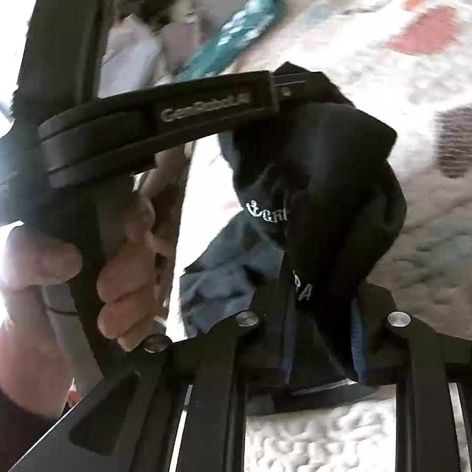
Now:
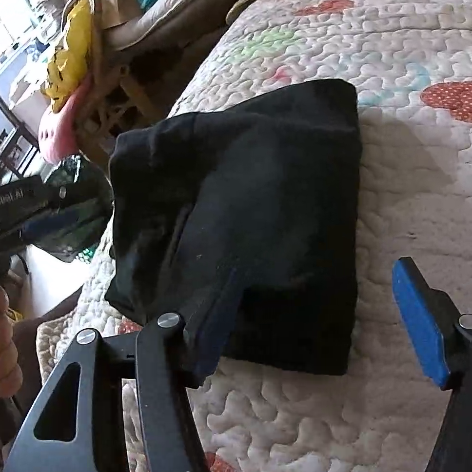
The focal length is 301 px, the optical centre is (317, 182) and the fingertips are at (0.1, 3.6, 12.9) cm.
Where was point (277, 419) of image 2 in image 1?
[295, 449]
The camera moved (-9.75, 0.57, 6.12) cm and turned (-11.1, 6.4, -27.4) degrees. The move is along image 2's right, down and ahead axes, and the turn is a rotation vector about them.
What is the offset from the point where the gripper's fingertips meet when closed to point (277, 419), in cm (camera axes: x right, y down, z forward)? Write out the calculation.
In image 1: (295, 449)
Lens distortion: too large to triangulate
Estimated depth: about 12.6 cm
Right of the camera: about -2.2 cm
Down from the camera: about 13.0 cm
Offset = (right, down, depth) - fingertips = (-2.2, 13.0, 12.6) - (0.1, 3.6, 12.9) = (-2.3, 9.4, -0.3) cm
Would the fingertips close on that exact spot? no
